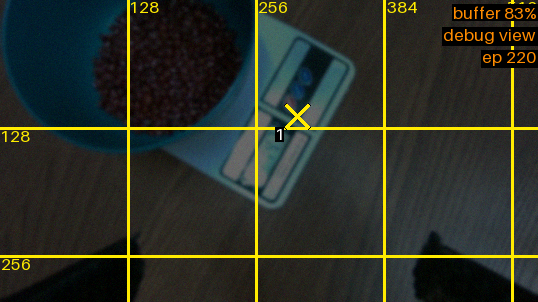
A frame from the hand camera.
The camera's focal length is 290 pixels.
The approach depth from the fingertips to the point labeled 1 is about seventeen centimetres.
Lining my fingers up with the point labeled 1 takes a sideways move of one centimetre to the right.
